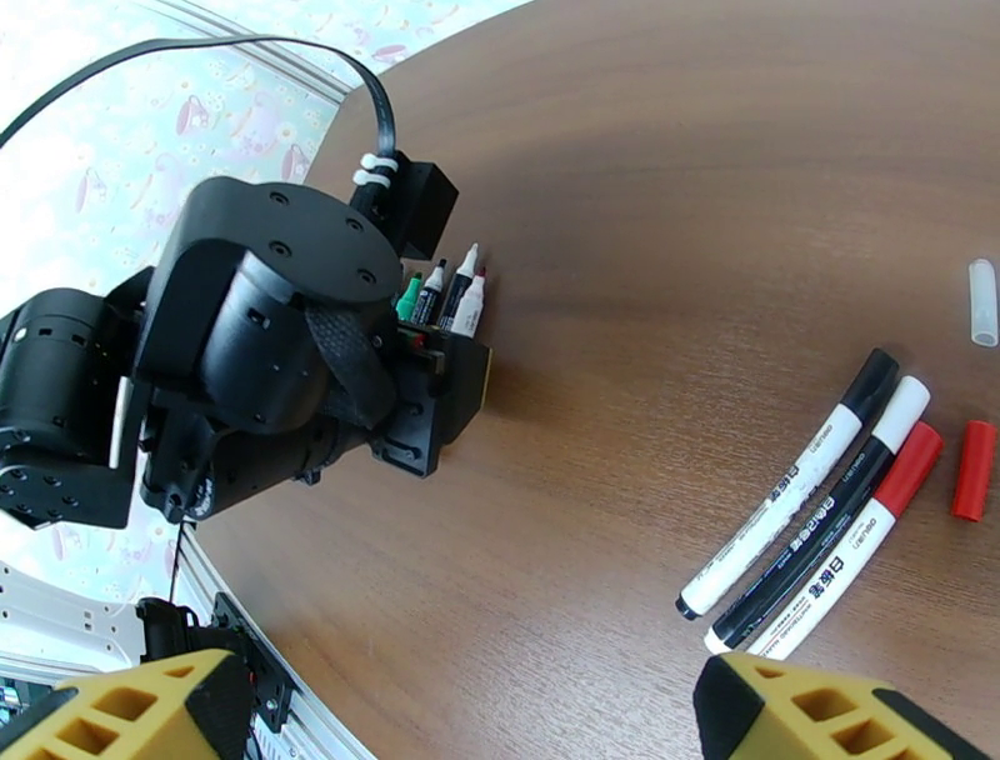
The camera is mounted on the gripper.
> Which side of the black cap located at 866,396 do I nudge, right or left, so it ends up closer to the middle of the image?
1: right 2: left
1
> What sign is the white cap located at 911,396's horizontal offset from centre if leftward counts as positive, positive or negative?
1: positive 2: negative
2
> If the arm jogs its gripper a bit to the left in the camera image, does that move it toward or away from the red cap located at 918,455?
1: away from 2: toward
1
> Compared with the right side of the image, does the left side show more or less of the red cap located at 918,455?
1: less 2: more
1
